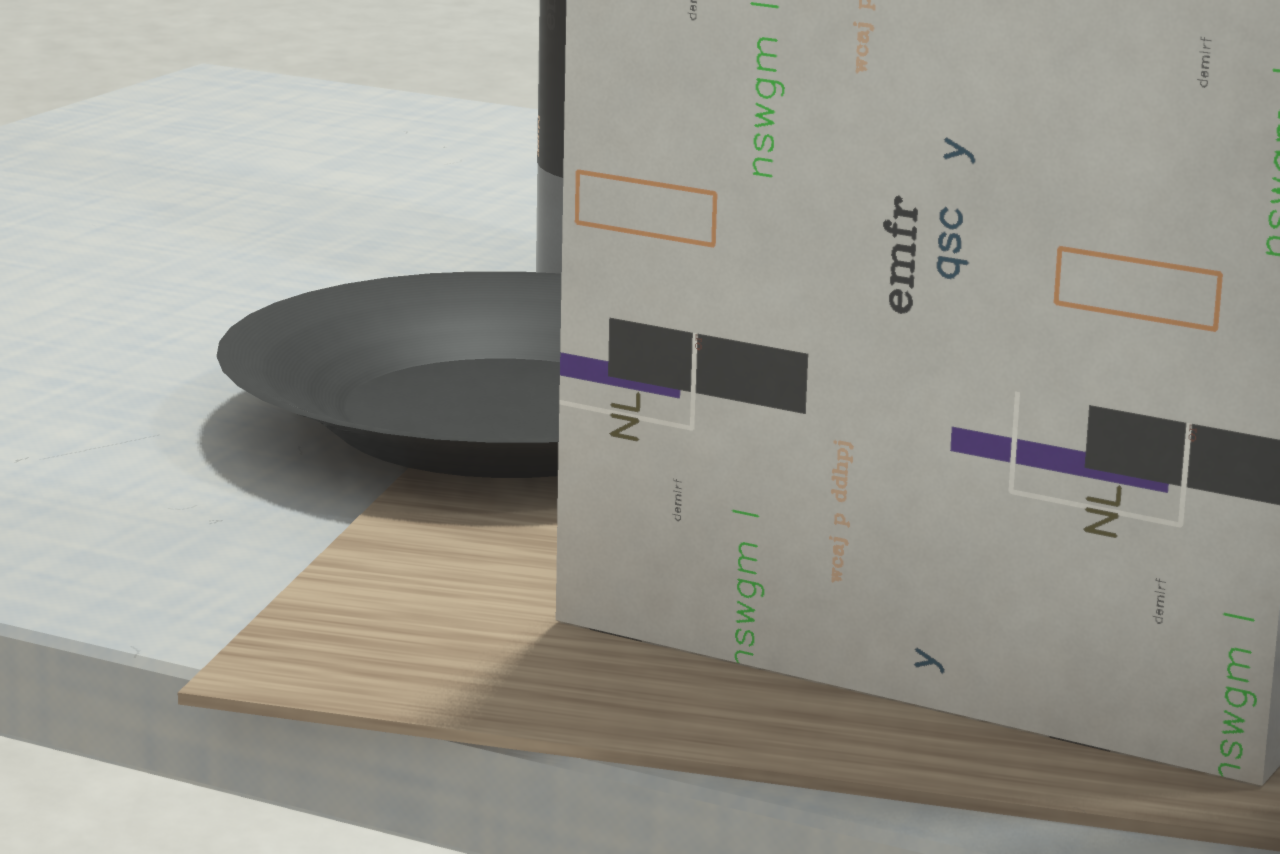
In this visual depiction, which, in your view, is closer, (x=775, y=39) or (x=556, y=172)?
(x=775, y=39)

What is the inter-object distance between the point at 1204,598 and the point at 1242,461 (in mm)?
30

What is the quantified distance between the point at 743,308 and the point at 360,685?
0.112 m

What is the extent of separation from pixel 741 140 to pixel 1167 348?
0.097 metres

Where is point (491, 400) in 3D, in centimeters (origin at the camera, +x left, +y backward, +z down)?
(3.9, -82.2, -0.7)

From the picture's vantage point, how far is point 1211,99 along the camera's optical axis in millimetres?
582

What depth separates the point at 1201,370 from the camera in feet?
1.961

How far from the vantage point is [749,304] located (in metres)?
0.642

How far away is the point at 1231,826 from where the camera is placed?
1.966ft

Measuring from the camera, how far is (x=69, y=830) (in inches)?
89.35

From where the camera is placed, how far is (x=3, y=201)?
1030 mm

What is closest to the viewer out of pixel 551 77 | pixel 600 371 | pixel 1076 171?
pixel 1076 171

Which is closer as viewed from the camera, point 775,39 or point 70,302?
point 775,39

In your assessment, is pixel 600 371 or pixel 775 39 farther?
pixel 600 371

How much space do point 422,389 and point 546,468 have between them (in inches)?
2.72

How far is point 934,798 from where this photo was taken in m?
0.610

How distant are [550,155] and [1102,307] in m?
0.328

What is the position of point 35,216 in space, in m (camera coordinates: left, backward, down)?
(0.195, -1.013, -0.068)

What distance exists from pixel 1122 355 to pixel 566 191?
125 mm

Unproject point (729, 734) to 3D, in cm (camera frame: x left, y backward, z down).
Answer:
(-1.8, -63.4, 6.2)

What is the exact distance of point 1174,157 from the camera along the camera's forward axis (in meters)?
0.589

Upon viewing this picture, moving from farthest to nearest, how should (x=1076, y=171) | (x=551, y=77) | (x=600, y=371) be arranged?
(x=551, y=77) → (x=600, y=371) → (x=1076, y=171)

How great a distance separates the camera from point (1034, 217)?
606 millimetres
